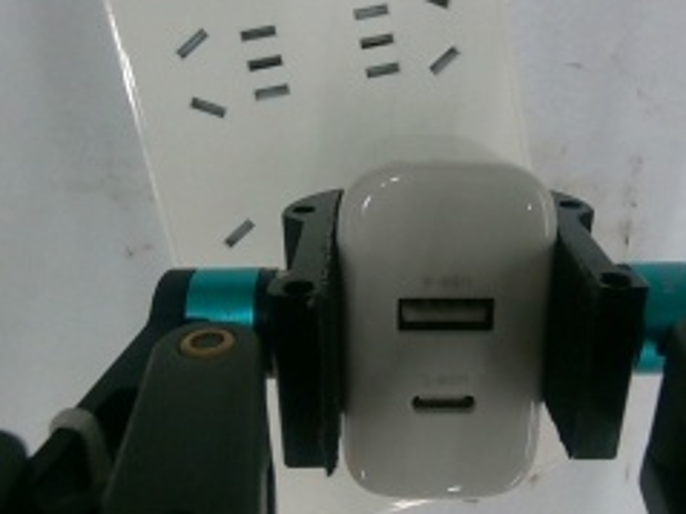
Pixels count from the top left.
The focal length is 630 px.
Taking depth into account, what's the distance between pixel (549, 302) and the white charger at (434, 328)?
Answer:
1.8 cm
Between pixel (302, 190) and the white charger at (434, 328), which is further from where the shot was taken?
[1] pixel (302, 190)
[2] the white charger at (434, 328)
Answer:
1
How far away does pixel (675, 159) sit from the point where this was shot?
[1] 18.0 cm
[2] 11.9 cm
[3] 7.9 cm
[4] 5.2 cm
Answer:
1
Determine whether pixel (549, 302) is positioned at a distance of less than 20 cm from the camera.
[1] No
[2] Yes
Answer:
2
